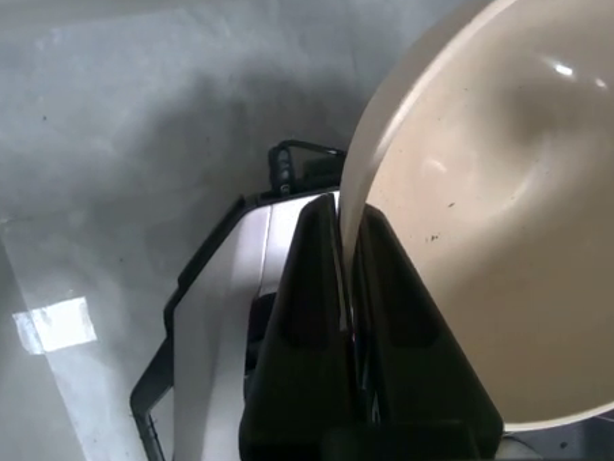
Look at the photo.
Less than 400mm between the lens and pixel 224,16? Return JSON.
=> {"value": false}
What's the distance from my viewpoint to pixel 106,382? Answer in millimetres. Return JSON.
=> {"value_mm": 753}
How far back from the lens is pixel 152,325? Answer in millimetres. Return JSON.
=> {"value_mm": 734}
